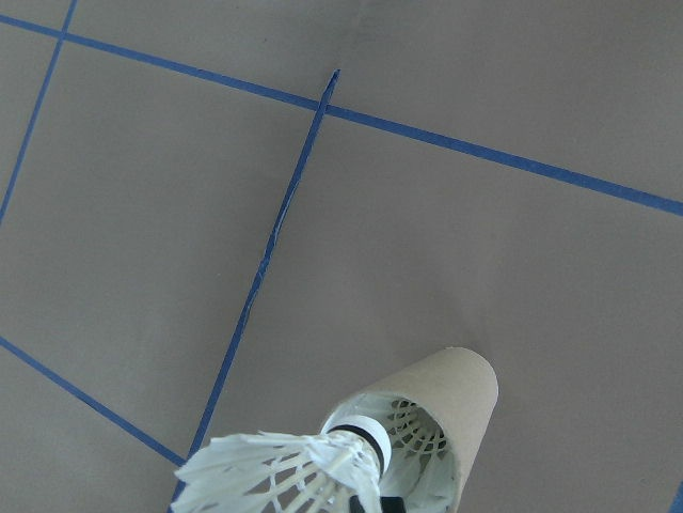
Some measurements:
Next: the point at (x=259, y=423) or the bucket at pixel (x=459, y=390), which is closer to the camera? The bucket at pixel (x=459, y=390)
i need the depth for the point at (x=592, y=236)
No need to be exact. Approx. 40 cm
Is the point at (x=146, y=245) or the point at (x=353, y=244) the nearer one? The point at (x=353, y=244)
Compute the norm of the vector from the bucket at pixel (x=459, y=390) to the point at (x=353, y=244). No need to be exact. Approx. 22 cm
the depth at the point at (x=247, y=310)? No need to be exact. Approx. 51 cm
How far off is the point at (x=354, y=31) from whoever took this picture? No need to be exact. Approx. 50 cm
